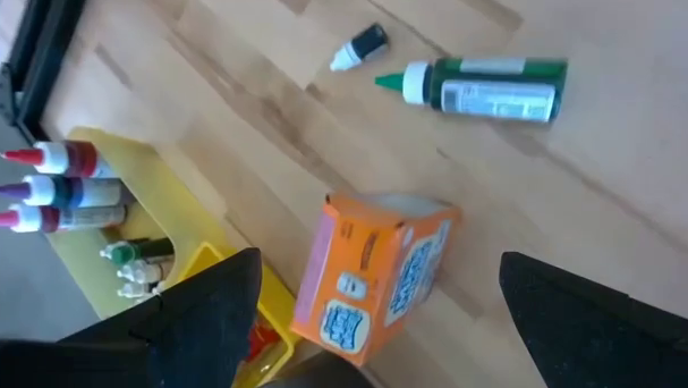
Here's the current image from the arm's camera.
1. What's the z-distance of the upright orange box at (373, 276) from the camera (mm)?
158 millimeters
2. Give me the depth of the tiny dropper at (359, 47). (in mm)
273 millimeters
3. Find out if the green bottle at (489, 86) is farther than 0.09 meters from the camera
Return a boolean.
True
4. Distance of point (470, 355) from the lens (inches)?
10.2 inches
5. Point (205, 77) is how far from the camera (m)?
0.363 meters
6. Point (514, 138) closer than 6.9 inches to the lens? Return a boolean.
False
